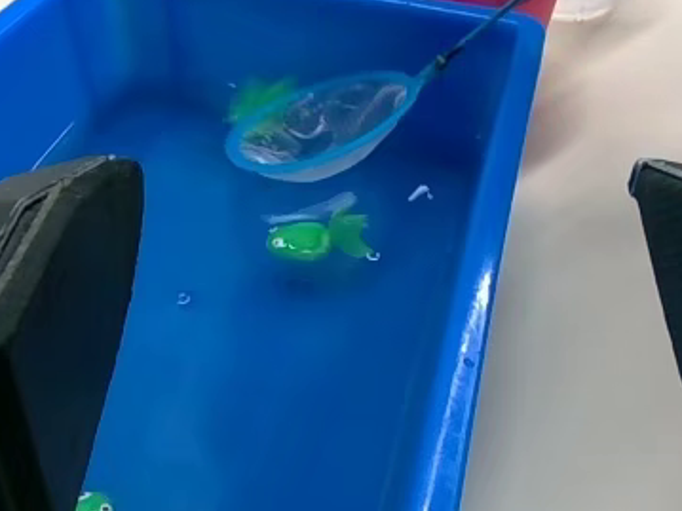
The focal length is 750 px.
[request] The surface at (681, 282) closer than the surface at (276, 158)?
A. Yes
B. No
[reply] A
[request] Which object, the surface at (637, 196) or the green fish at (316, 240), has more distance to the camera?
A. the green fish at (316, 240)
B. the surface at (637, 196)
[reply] A
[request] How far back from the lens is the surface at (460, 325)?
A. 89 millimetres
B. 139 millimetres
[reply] B
